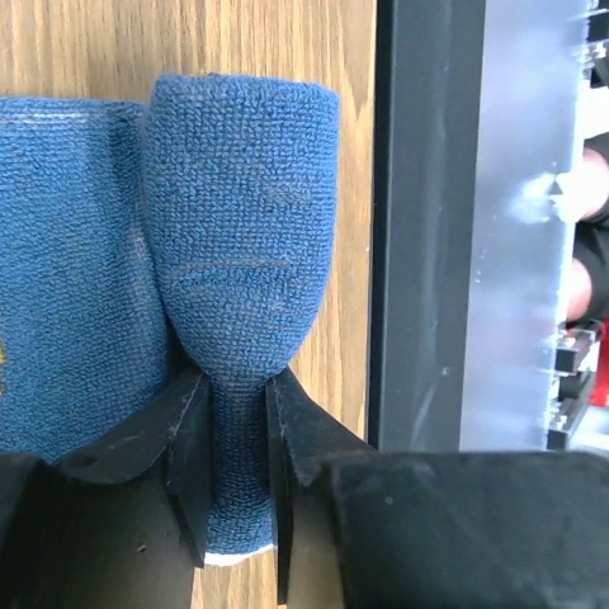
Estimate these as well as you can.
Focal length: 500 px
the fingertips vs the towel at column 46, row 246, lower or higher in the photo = lower
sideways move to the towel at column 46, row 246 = 4.1 cm left
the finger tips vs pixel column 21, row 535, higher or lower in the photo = higher
